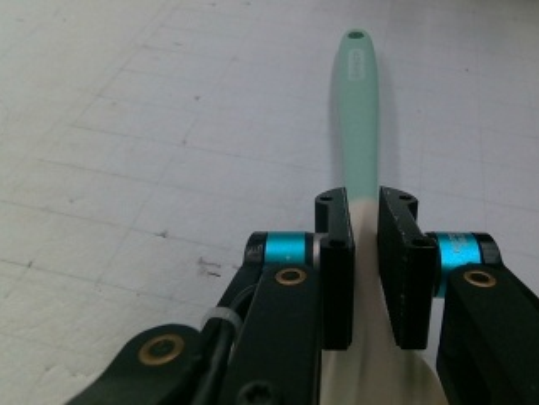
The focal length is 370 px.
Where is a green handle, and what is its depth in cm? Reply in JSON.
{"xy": [357, 76], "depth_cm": 16.3}
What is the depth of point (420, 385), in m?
0.08
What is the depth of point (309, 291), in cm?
6.5
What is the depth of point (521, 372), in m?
0.05
